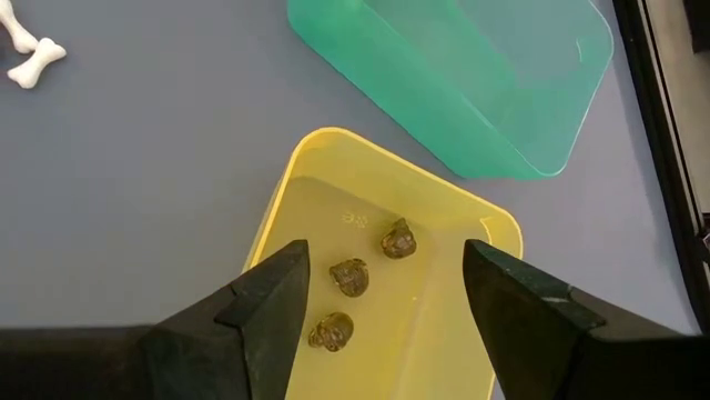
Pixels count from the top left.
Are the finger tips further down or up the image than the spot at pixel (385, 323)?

up

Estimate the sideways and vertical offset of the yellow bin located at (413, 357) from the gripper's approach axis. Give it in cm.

right by 2.5, down by 10.8

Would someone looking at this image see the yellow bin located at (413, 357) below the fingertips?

yes

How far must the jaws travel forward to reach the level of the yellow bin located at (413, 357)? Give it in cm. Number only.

7.4

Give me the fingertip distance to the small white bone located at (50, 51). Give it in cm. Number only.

18.0

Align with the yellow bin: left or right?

right

